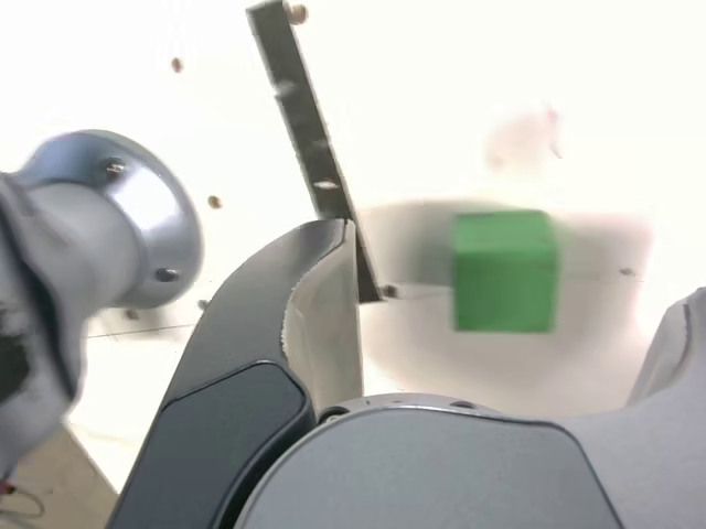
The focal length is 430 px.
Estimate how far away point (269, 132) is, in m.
0.203
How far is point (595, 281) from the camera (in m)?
0.202
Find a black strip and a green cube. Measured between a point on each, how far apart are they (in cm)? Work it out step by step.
Black strip: pixel (273, 33), depth ≈ 18.2 cm
Green cube: pixel (505, 259), depth ≈ 16.5 cm
Offset across the image ≈ 13.4 cm
Depth offset = 18.2 − 16.5 = 1.7 cm
Total distance = √(offset across the image² + depth offset²) = √(13.4² + 1.7²) = 13.5 cm
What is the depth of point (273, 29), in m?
0.181
